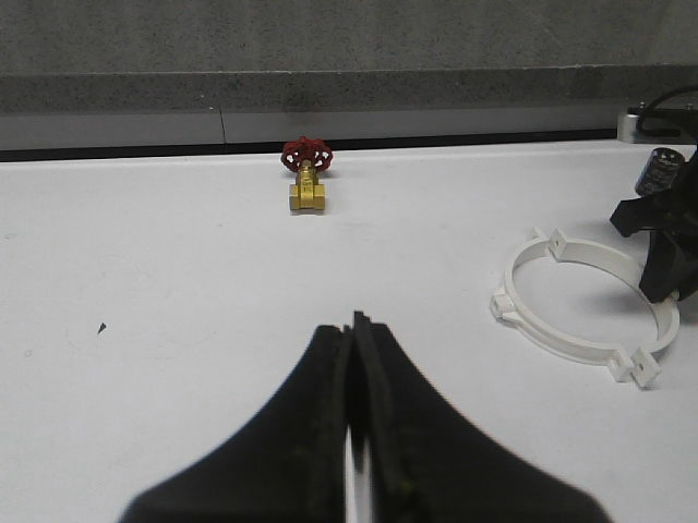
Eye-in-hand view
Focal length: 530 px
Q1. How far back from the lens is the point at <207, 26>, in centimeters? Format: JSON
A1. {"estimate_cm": 60.0}

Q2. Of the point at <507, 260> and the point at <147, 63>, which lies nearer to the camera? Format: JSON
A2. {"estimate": "point at <507, 260>"}

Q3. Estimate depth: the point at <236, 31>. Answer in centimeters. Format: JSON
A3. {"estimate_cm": 59.3}

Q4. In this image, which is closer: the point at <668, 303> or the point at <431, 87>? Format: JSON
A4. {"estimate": "point at <668, 303>"}

